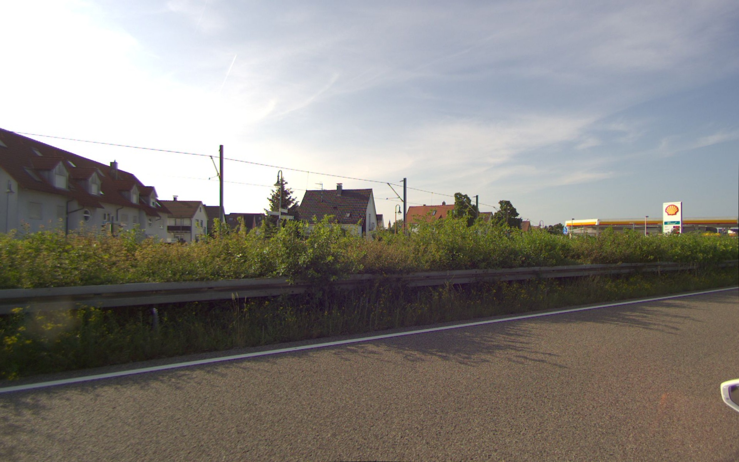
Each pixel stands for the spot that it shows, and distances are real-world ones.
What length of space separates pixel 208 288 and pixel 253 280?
642 mm

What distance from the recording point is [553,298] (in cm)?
853

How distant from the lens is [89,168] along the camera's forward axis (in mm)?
39153

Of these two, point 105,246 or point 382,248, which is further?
point 382,248

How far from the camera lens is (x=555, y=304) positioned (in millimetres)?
8067

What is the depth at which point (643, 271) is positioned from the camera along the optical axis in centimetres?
1157

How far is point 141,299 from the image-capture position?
504 cm

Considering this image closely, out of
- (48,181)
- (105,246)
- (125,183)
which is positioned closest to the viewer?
(105,246)

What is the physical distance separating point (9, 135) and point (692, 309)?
48.5m

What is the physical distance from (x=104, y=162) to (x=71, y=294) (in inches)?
2238

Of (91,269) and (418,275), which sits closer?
(91,269)

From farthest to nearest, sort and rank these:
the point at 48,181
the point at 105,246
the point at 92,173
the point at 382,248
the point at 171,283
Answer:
the point at 92,173 → the point at 48,181 → the point at 382,248 → the point at 105,246 → the point at 171,283

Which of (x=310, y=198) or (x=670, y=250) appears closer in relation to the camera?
(x=670, y=250)

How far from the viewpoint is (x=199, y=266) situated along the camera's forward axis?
567cm

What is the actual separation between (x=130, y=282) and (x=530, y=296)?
7.24 metres

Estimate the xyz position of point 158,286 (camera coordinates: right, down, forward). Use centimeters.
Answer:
(-288, 68, 511)

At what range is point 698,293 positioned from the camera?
33.0 ft

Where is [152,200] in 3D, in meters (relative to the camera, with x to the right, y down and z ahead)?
(-31.28, -4.51, 53.97)

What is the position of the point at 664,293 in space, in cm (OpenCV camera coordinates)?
(775, 151, 1004)

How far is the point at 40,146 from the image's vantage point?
124 feet

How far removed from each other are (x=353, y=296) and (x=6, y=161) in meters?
38.1

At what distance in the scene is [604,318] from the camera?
6.84 metres

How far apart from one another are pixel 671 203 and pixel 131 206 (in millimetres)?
71113
